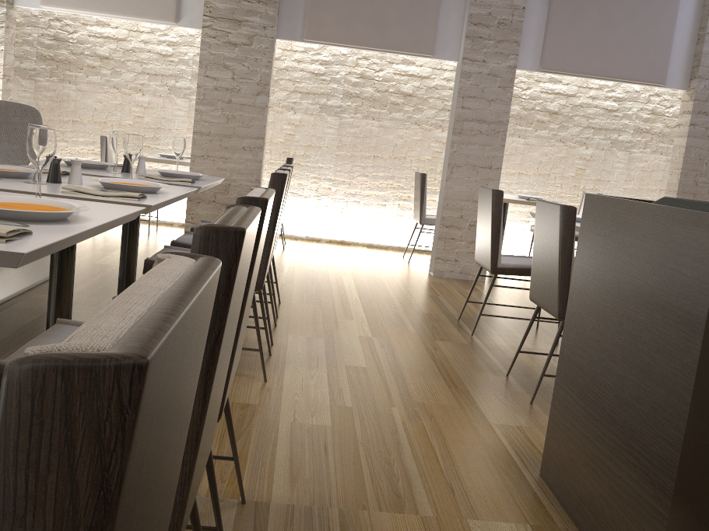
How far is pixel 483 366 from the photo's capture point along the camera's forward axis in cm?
364

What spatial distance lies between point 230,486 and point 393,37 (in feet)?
15.7

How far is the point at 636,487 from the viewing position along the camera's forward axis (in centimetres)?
178

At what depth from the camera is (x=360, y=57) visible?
7358 mm

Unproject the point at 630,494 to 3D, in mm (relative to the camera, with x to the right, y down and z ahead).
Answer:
(706, 586, 1805)

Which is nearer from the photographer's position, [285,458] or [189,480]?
[189,480]

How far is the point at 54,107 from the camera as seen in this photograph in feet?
23.7

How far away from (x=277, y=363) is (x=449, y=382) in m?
0.82

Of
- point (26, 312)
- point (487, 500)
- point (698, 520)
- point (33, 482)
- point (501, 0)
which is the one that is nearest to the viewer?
point (33, 482)

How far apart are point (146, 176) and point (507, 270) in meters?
2.17

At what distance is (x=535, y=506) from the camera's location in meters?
2.19

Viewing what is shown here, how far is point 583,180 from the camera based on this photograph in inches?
305

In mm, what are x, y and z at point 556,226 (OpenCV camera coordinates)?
(898, -174, 3090)

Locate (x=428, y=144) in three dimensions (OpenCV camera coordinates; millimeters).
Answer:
(813, -1337, 7567)

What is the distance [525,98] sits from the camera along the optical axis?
24.8ft

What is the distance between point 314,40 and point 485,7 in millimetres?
1502

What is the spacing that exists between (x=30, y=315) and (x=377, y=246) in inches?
182

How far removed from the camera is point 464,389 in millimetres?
3224

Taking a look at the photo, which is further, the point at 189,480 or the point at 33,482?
the point at 189,480

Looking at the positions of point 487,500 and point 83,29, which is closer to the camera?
point 487,500

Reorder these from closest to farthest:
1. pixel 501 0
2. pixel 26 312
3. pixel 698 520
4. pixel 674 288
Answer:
pixel 698 520, pixel 674 288, pixel 26 312, pixel 501 0

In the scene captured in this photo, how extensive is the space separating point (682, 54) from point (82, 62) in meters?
5.91

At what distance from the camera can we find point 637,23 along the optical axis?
20.0 ft
